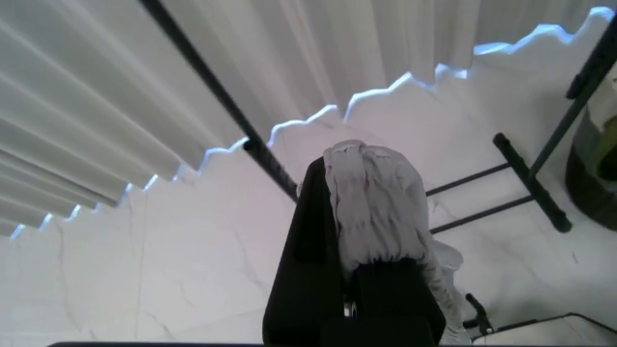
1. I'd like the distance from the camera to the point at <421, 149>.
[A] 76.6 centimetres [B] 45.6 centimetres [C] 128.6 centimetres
C
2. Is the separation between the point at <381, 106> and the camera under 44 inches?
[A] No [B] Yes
A
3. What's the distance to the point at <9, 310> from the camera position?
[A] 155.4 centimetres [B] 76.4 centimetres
A
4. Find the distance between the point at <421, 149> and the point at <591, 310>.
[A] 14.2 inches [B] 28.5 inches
B
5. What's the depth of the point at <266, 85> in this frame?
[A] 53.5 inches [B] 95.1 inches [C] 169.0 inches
A
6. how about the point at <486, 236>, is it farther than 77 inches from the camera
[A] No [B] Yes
A
